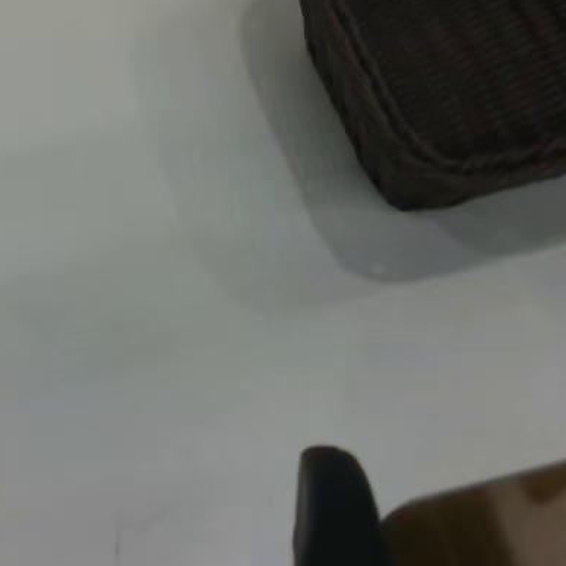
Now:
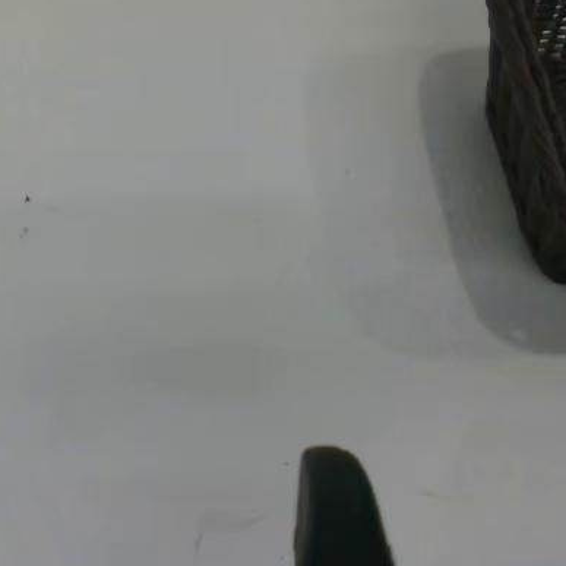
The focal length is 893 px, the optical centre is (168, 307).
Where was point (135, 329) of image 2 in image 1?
[8, 344]
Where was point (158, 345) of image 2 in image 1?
[35, 355]
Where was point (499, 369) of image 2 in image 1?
[365, 306]
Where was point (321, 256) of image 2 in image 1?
[178, 230]
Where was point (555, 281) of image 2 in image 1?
[401, 209]
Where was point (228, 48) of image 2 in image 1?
[43, 30]
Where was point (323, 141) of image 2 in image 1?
[158, 110]
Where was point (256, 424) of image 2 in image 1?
[147, 413]
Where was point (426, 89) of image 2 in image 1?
[247, 38]
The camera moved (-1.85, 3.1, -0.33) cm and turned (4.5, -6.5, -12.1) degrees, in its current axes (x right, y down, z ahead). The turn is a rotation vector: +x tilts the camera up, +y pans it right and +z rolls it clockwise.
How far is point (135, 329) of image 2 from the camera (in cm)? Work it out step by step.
Same point in image 1: (8, 344)
Lens distortion: small
Without the rotation = (8, 344) rotated by (-4.5, 6.5, 12.1) degrees = (98, 390)
Shift in y = 390 - 329 = 61 px
Pixels from centre = 390 - 307 = 83 px
Depth = (focal length * move down - pixels from centre * move ahead) / shift = (893 * 3.1 - 83 * (-0.33)) / 61 = (2768.3 - (-27.39)) / 61 = 2795.69 / 61 = 45.8 cm
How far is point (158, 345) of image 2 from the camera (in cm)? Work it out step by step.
Same point in image 1: (35, 355)
Lens distortion: small
Without the rotation = (35, 355) rotated by (-4.5, 6.5, 12.1) degrees = (122, 406)
Shift in y = 406 - 345 = 61 px
Pixels from centre = 406 - 307 = 99 px
Depth = (focal length * move down - pixels from centre * move ahead) / shift = (893 * 3.1 - 99 * (-0.33)) / 61 = (2768.3 - (-32.67)) / 61 = 2800.97 / 61 = 45.9 cm
